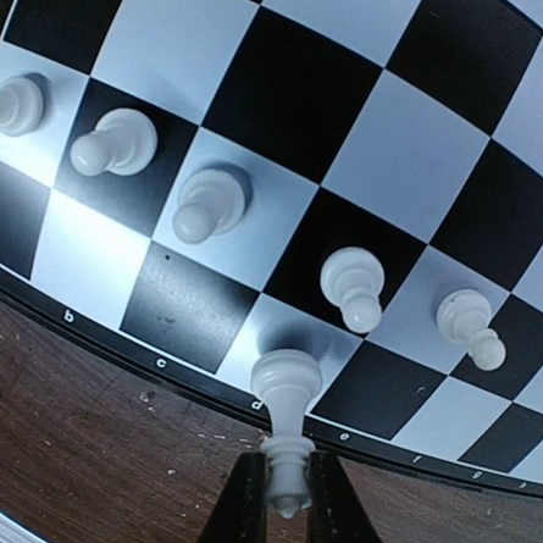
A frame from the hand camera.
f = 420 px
> Report the distance the tiny white plastic chessman at (464, 314) lies ahead of the fingertips along the gripper's heading. Answer in meters. Round it.
0.02 metres
> how much sideways and how much vertical for the gripper to target the tiny white plastic chessman at (464, 314)
Options: left 0.05 metres, then up 0.03 metres | right 0.05 metres, then down 0.03 metres | left 0.05 metres, then down 0.03 metres | right 0.05 metres, then up 0.03 metres
right 0.05 metres, then up 0.03 metres
> how far do I still have to push forward to be even with the board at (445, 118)
Options: 0.03 metres | 0.01 metres | 0.05 metres | 0.02 metres
0.03 metres
> how far to strafe and how far to raise or lower to aim at the board
Options: left 0.04 metres, then up 0.08 metres | left 0.04 metres, then down 0.08 metres | right 0.04 metres, then up 0.08 metres | right 0.04 metres, then down 0.08 metres
right 0.04 metres, then up 0.08 metres
